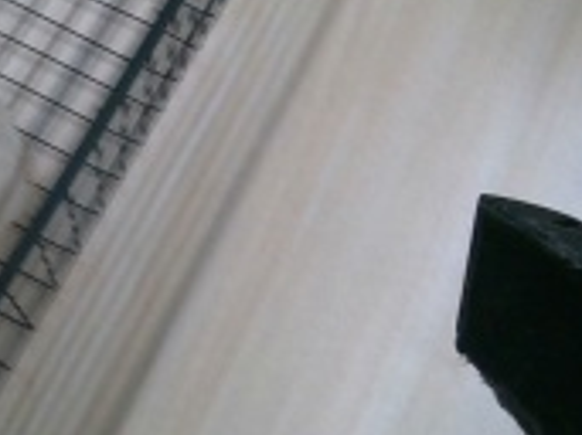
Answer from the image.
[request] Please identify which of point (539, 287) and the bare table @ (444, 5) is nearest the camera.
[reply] Point (539, 287).
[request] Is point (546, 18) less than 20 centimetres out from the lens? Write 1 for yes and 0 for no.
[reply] 0
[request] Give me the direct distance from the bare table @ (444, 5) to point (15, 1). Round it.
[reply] About 15 centimetres.
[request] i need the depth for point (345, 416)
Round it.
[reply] About 22 centimetres.
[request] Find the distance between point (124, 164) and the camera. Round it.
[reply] About 23 centimetres.
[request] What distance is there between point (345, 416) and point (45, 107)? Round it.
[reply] About 13 centimetres.
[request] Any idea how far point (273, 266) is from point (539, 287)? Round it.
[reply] About 14 centimetres.
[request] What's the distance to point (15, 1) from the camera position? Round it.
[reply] About 23 centimetres.
